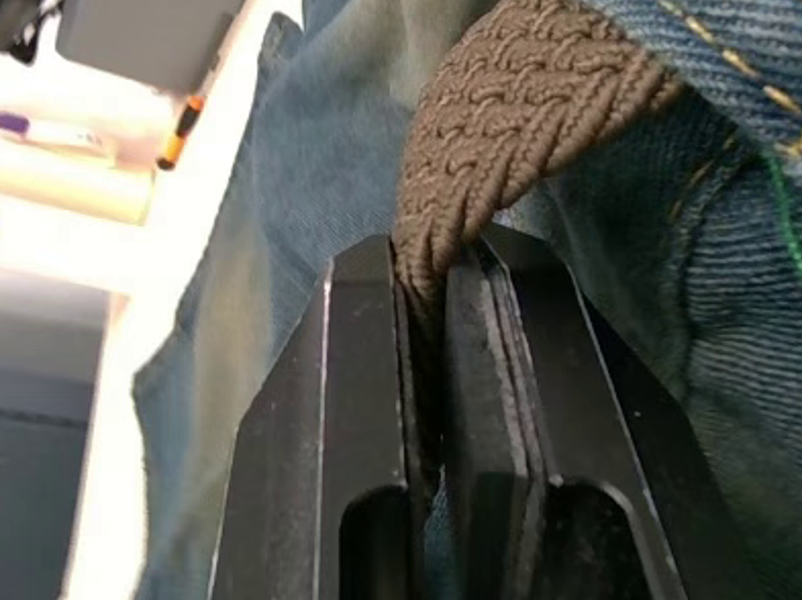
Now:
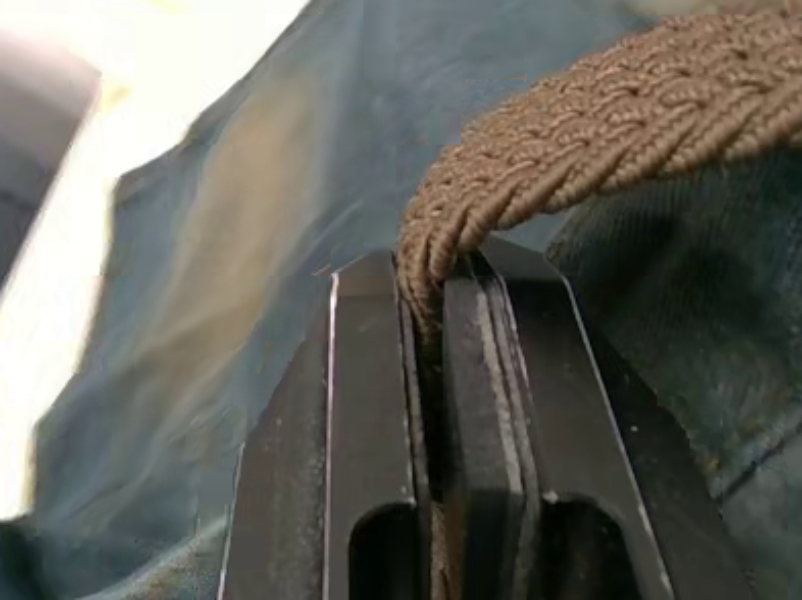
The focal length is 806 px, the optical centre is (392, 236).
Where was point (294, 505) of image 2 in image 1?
on the gripper
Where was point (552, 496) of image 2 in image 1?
on the gripper
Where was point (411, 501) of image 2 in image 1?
on the gripper
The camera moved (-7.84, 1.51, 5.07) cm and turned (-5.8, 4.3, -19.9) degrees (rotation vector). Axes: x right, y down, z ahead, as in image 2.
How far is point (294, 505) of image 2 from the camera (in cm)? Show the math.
Match in image 1: it moves with the camera, so can't triangulate
Depth: about 6.1 cm
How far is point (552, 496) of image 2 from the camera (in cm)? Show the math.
Match in image 1: it moves with the camera, so can't triangulate
Depth: about 5.9 cm
